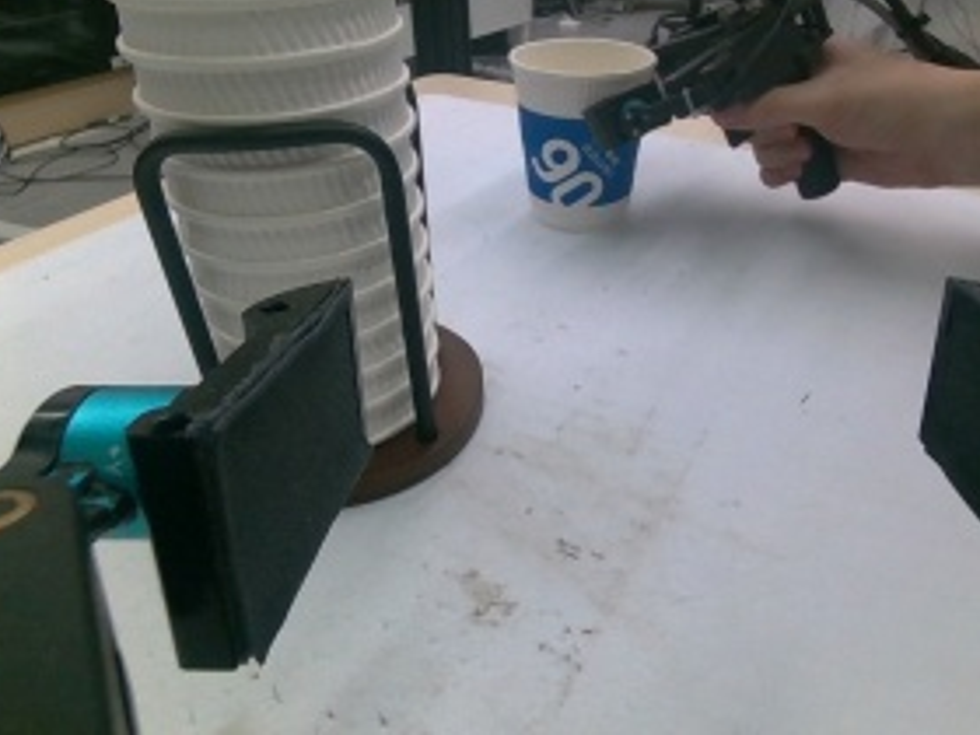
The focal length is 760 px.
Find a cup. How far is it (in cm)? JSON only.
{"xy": [586, 78], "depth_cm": 38.1}
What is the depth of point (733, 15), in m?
0.38
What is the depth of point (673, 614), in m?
0.22
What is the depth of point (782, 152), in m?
0.41
